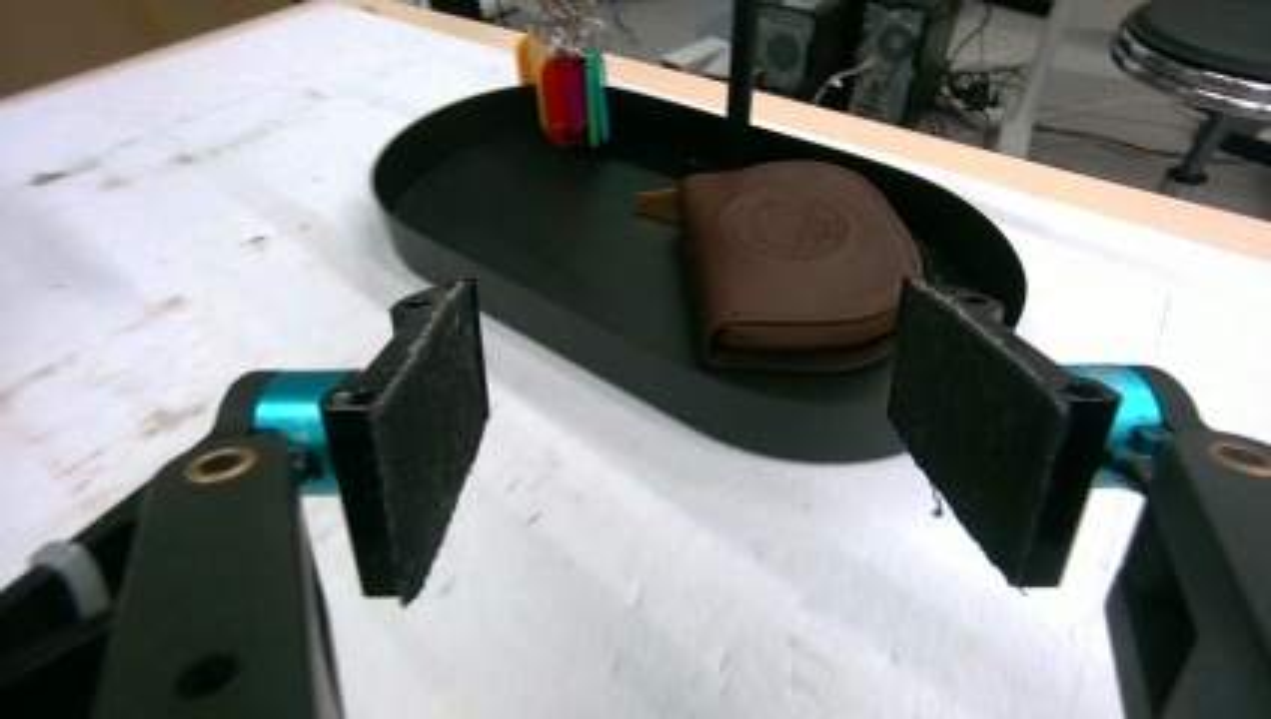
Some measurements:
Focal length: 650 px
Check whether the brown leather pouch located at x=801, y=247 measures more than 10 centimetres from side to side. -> no
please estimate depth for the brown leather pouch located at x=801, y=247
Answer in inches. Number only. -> 9.6
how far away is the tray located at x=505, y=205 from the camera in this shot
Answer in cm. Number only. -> 32.9
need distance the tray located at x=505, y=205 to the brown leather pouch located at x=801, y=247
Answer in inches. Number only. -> 6.2
